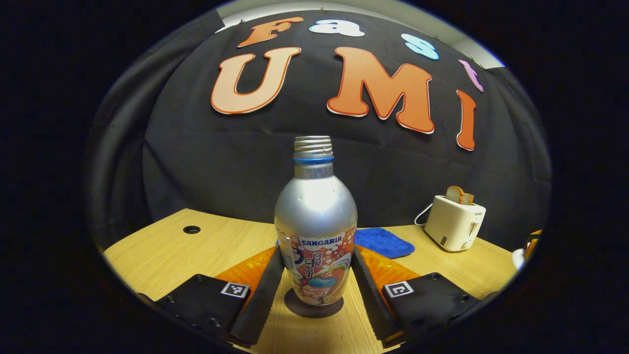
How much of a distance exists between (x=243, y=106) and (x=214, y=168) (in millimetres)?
226

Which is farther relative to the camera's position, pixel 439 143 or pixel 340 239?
pixel 439 143

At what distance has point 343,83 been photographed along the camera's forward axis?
0.355 m

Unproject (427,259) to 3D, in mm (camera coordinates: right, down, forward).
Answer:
(289, 230, 273)

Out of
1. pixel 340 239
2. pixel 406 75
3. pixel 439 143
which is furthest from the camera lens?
pixel 439 143

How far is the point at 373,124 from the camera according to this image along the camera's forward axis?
380 millimetres

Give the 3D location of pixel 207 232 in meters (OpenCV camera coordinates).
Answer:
(-0.290, 0.163, 0.334)

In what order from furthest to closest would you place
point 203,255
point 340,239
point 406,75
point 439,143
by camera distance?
point 439,143, point 406,75, point 203,255, point 340,239

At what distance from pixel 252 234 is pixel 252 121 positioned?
0.351 m

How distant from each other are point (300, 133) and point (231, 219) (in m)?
0.373

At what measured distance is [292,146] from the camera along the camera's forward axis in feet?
1.309

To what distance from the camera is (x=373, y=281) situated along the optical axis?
0.072 metres

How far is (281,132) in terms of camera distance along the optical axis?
1.280 ft

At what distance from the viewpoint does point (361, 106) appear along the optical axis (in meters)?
0.366

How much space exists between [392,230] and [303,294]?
453mm

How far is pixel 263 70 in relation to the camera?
36.1cm

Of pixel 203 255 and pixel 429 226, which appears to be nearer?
pixel 203 255

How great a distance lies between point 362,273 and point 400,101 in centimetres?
48.9

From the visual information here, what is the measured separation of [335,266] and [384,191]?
39.8cm

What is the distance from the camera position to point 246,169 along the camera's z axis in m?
0.413

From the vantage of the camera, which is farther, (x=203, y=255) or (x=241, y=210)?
(x=241, y=210)

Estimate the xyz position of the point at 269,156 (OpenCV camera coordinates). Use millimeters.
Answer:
(-120, -73, 404)

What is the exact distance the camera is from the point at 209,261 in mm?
225
